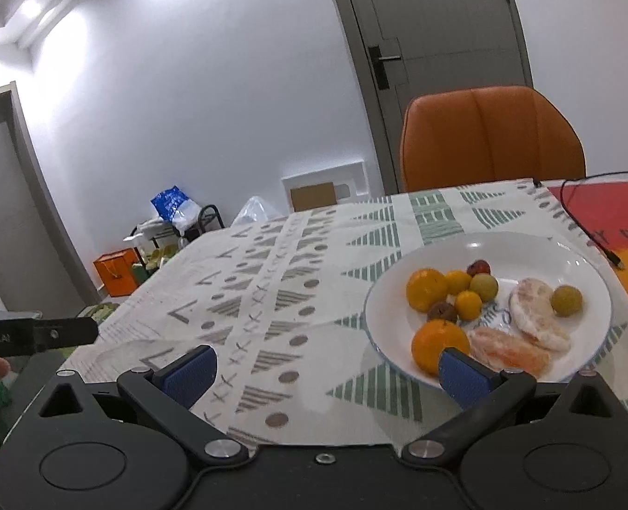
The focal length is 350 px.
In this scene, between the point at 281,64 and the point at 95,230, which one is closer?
the point at 281,64

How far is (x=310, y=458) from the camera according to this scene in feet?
0.177

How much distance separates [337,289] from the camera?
0.375 m

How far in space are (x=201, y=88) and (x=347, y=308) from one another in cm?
180.3

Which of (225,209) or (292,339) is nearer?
(292,339)

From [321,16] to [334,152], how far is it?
0.725 m

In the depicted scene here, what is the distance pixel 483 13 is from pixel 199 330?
177.5 cm

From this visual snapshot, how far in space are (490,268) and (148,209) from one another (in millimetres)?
2275

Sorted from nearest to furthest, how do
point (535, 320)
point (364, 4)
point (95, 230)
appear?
point (535, 320)
point (364, 4)
point (95, 230)

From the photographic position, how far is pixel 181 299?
45.6cm

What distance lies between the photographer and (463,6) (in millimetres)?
1227

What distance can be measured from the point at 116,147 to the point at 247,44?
3.654 feet

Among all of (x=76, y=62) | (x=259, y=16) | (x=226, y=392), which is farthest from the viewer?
(x=76, y=62)

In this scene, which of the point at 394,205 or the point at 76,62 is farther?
the point at 76,62

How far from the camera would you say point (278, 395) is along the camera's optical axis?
26.3cm

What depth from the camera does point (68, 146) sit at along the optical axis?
79.88 inches

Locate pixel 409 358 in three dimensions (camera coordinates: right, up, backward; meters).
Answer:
(0.068, -0.075, -0.235)

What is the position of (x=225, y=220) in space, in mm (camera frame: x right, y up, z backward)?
(-540, 210, -2071)

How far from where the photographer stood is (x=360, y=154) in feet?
5.631

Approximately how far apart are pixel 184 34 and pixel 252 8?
1.377 feet

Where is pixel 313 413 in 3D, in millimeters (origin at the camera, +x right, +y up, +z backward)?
(-1, -117, -238)

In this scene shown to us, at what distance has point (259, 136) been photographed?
1782mm

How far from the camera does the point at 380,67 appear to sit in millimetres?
1482
